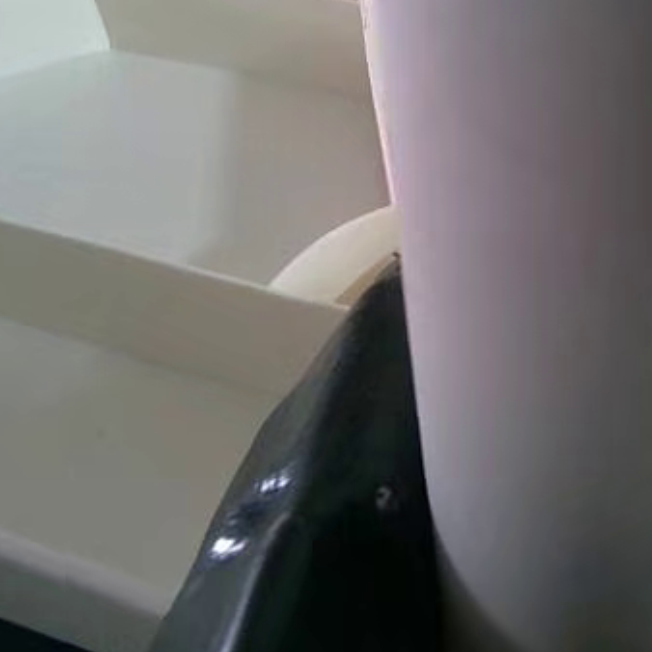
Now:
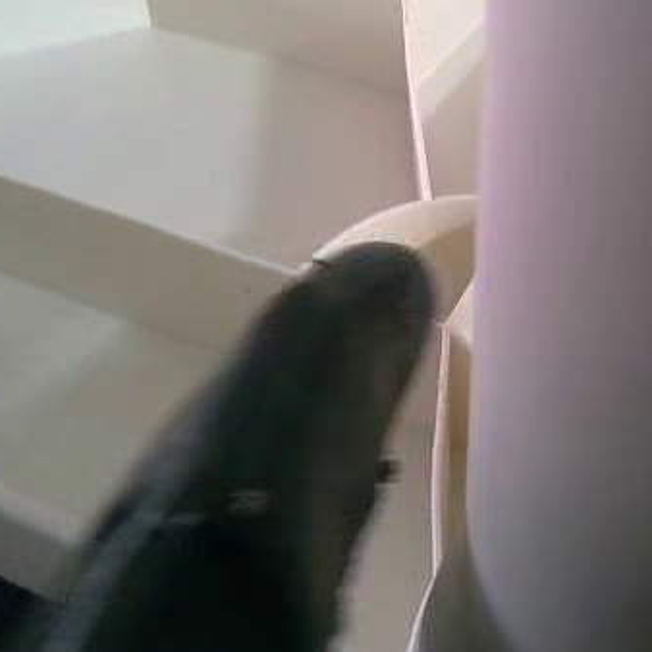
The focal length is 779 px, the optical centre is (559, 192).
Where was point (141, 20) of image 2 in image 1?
[99, 43]
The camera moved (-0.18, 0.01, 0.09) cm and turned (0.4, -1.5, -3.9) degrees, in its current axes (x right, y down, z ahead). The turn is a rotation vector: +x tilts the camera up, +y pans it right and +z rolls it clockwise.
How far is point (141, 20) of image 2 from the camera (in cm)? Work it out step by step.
Same point in image 1: (99, 43)
Lens distortion: small
With the camera's turn undone = (99, 43) rotated by (-0.4, 1.5, 3.9) degrees = (137, 21)
Parallax in x = 137 - 141 = -4 px, too small to triangulate
Depth ≈ 23.7 cm
